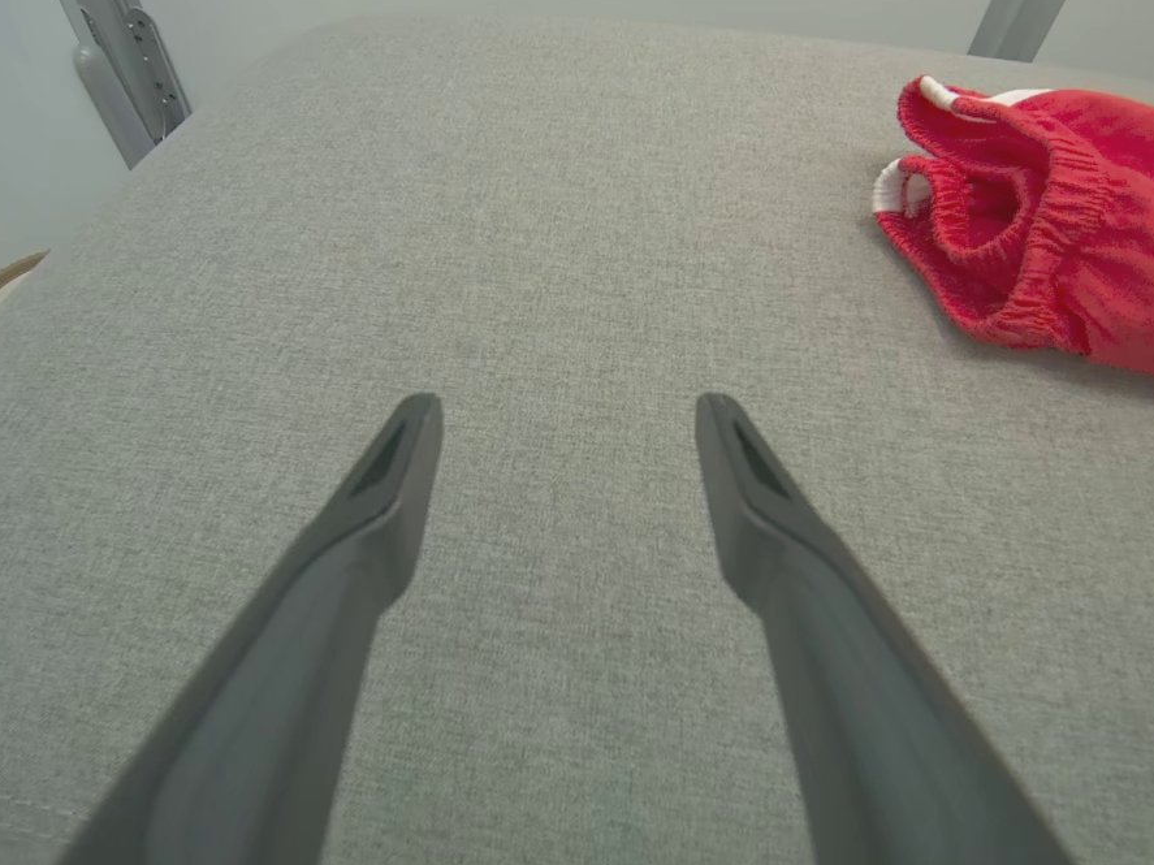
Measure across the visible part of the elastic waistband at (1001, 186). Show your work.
Real span ≈ 7.4 cm
Edge pixels: (962, 327), (1024, 109)
Span in the image = √((1024 - 962)² + (327 - 109)²) = 227 px
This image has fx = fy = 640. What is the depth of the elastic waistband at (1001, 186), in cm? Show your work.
Distance from the camera = focal length · real span / span in the image = 640 · 7.4 / 227 = 20.9 cm
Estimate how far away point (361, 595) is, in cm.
7.6
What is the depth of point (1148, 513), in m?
0.186
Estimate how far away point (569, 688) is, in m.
0.165
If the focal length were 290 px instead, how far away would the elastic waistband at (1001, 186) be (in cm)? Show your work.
Distance from the camera = focal length · real span / span in the image = 290 · 7.4 / 227 = 9.5 cm
